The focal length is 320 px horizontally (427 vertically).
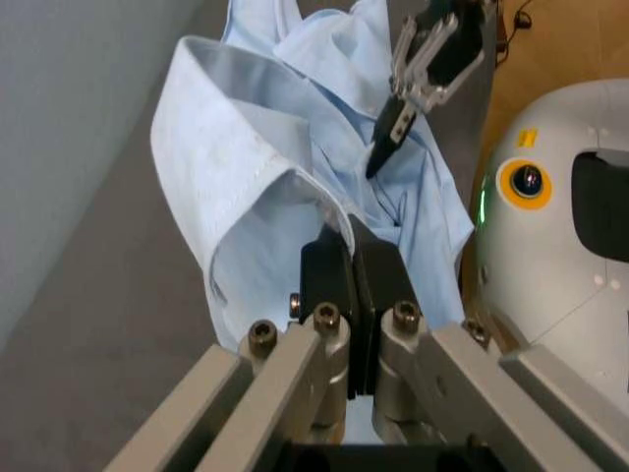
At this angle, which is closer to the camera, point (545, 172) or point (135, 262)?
point (135, 262)

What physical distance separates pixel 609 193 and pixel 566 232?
0.360 feet

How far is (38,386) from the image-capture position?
1.275 feet

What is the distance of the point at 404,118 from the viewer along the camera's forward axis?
310 mm

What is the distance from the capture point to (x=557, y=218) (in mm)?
552

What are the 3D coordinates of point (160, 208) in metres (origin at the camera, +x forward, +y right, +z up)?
(0.456, -0.216, 0.031)

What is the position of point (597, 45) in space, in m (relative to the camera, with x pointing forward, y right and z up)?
(0.999, 0.904, 0.454)

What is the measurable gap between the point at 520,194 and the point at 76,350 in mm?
726

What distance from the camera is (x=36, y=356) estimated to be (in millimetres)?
410

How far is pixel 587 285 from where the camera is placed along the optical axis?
504 millimetres

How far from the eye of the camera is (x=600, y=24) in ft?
3.366

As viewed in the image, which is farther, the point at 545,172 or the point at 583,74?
the point at 583,74

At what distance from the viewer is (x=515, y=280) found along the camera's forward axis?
0.551 meters

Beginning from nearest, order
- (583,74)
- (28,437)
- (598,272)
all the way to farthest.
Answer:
(28,437)
(598,272)
(583,74)

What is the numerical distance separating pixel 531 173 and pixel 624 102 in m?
0.226

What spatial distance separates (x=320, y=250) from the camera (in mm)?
126

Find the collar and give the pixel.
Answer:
[226,138]

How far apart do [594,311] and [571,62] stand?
2.659ft
